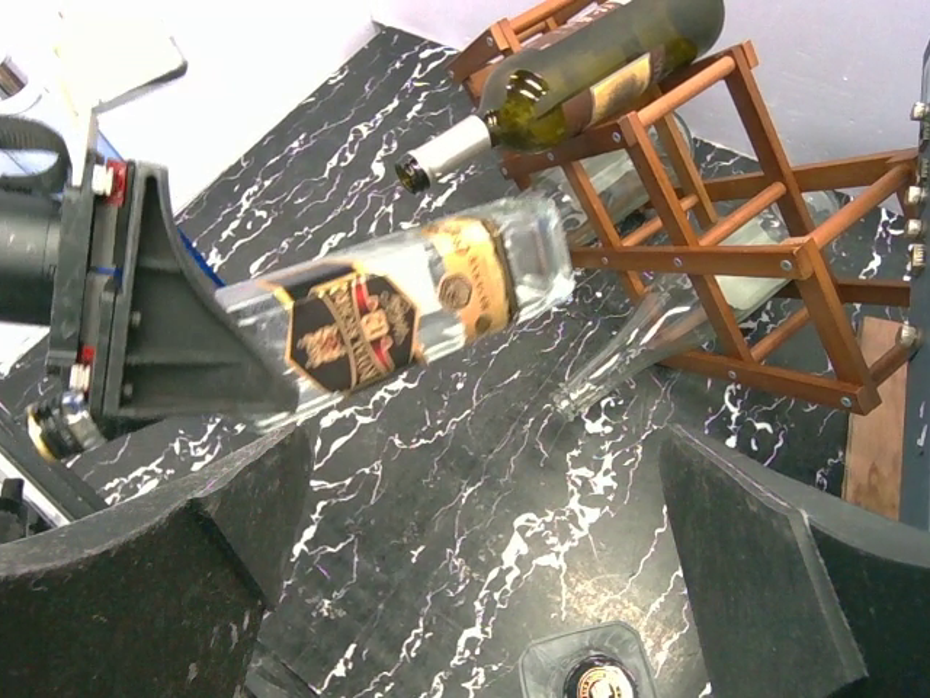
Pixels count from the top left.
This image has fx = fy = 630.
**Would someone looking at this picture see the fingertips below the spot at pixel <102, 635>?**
no

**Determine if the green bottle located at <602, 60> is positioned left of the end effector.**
no

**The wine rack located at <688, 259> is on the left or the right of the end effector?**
right

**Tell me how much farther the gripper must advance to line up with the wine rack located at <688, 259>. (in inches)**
10.6 in

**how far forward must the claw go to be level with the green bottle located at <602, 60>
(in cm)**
37.9 cm

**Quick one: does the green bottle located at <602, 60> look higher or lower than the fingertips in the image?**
higher

